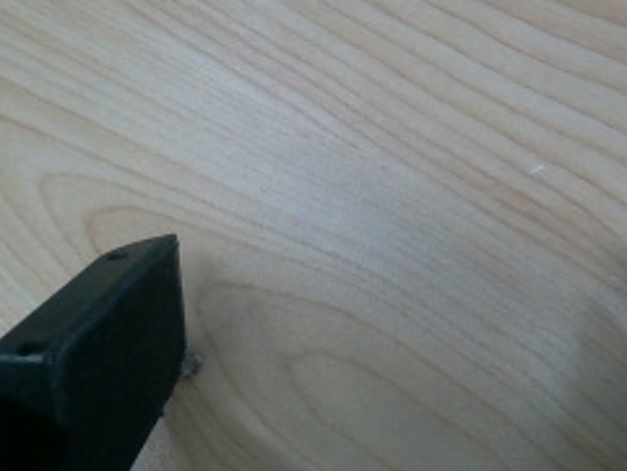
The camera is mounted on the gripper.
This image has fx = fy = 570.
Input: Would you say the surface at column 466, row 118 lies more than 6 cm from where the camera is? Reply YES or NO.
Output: YES
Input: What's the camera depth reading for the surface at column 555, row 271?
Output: around 10.6 cm
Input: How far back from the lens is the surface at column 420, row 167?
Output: around 11.9 cm
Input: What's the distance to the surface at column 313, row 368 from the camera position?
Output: around 10.2 cm
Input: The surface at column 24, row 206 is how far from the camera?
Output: around 12.2 cm
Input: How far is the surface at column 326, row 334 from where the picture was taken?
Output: around 10.4 cm
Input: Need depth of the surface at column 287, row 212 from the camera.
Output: around 11.7 cm
